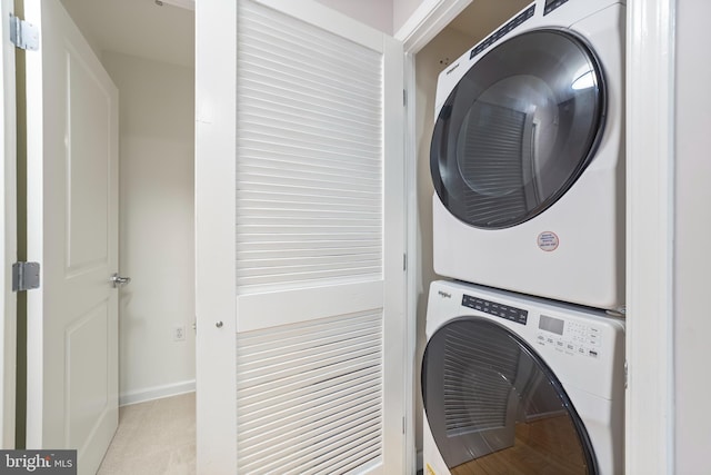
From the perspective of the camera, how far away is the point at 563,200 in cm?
64

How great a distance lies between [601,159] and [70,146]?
1781 mm

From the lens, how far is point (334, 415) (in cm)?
112

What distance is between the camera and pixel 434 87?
4.77 ft

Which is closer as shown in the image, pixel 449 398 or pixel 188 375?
pixel 449 398

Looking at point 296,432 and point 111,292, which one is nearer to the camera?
point 296,432

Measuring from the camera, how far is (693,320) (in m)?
0.45

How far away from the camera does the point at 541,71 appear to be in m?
0.70

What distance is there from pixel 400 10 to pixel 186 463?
2.56 meters

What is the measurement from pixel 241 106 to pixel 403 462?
5.58 feet

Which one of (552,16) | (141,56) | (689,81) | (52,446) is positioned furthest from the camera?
(141,56)

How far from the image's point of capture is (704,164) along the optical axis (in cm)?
44

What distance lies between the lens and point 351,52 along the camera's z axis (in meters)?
1.15

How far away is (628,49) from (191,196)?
2.34m

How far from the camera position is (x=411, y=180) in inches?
52.0

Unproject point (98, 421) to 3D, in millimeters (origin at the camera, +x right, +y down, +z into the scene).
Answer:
(-1310, 933, 1376)

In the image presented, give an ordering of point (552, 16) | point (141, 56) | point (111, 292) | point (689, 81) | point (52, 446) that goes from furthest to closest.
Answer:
point (141, 56) > point (111, 292) > point (52, 446) > point (552, 16) > point (689, 81)

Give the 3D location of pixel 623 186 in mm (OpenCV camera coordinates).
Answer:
(554, -106, 558)

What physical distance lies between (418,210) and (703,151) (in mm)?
961

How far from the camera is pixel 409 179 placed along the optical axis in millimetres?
1317

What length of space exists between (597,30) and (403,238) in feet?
2.94

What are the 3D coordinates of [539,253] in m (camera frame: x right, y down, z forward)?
(0.47, 0.04, 0.70)
